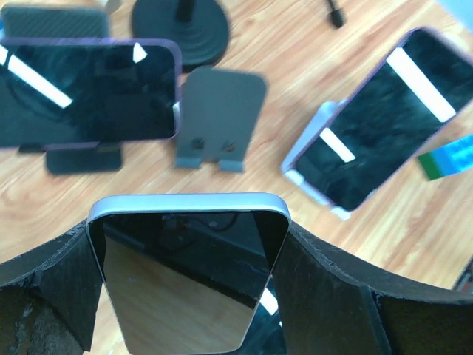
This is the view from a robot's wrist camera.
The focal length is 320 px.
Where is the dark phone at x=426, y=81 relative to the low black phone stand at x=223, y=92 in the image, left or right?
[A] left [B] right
[B]
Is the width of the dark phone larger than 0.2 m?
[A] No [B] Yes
[A]
